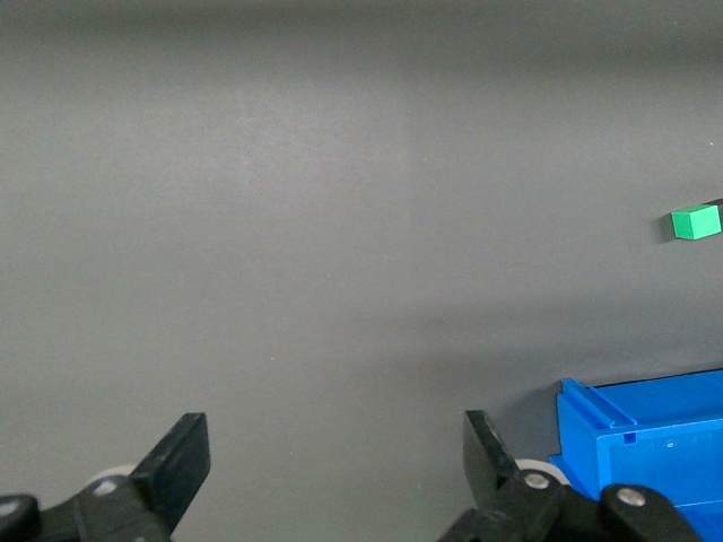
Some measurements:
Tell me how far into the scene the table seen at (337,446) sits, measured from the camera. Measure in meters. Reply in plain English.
The table seen at (337,446) sits about 0.633m away.
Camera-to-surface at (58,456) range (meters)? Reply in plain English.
It's about 0.636m away.
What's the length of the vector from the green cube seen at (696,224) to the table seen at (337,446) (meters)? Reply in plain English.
Around 0.559m.
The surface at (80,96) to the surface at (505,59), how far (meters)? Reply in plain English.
Best guess: 0.541m.
